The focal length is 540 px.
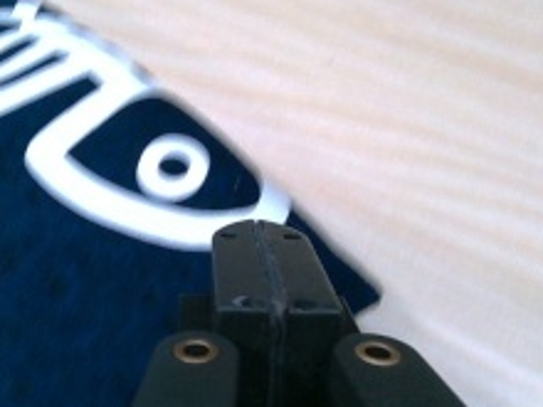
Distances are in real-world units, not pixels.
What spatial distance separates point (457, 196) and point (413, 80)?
0.055 meters

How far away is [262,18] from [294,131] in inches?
2.62

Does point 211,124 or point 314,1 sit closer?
point 211,124

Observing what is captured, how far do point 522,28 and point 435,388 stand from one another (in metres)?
0.214

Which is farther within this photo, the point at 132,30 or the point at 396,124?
the point at 132,30

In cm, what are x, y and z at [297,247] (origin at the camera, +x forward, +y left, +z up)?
(9.6, -0.4, -0.8)

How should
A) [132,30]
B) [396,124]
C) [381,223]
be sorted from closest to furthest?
[381,223]
[396,124]
[132,30]

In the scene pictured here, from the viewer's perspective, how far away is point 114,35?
242mm

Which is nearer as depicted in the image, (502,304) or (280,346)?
(280,346)

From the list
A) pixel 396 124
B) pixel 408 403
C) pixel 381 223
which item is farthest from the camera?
pixel 396 124

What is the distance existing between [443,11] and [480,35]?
0.020 meters

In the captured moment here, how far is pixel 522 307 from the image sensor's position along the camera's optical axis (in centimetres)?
17.5

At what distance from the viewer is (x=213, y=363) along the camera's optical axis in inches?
2.63

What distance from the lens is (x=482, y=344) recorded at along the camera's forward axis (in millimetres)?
169

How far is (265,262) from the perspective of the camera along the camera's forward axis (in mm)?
90

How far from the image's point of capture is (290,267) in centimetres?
8.8

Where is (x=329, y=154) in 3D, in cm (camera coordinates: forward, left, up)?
(20.6, -2.1, 1.8)

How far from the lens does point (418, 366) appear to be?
0.069 m

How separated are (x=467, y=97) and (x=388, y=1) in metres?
0.062

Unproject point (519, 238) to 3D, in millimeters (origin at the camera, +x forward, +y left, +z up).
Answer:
(187, -80, -12)

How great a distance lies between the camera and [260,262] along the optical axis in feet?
0.295

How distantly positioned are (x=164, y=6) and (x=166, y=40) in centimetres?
2.4

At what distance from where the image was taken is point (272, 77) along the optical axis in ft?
0.742
